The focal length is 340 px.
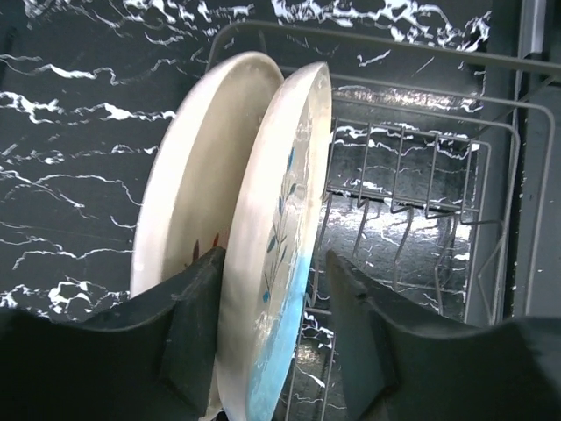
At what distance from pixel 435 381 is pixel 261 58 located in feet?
0.513

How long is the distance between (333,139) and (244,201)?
0.694 feet

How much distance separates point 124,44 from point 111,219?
18.1 cm

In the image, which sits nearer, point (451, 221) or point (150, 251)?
point (150, 251)

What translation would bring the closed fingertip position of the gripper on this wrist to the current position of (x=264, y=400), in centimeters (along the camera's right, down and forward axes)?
(-0.7, 7.5, 2.3)

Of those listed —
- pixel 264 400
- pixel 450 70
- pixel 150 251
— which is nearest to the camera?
pixel 150 251

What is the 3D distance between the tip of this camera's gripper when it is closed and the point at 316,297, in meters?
0.180

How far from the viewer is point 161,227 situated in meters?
0.115

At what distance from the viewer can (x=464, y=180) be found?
320mm

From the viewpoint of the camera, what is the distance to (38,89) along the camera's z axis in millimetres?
349

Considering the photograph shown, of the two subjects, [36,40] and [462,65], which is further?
[36,40]

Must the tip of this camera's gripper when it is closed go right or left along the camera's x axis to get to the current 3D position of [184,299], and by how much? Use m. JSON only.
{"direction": "left", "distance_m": 0.023}

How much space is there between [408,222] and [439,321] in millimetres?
260

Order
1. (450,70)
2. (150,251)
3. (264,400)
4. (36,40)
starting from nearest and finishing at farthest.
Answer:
(150,251) → (264,400) → (450,70) → (36,40)

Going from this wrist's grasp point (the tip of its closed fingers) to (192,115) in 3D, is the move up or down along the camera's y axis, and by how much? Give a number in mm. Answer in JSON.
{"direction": "up", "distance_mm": 55}

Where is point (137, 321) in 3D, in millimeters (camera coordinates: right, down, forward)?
(-30, 22, 70)

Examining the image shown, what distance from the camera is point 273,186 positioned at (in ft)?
0.377

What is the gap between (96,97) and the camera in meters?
0.345

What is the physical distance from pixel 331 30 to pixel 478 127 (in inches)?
6.75

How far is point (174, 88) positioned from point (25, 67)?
161 mm

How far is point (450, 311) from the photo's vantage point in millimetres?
311

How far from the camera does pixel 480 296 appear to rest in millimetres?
311

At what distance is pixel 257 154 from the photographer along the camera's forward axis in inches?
4.67

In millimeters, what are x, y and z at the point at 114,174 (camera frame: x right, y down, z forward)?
(-166, -39, 337)

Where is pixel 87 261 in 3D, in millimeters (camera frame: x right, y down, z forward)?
(-190, 47, 332)

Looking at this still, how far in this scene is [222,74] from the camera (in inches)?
5.42

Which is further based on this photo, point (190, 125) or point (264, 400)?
point (264, 400)
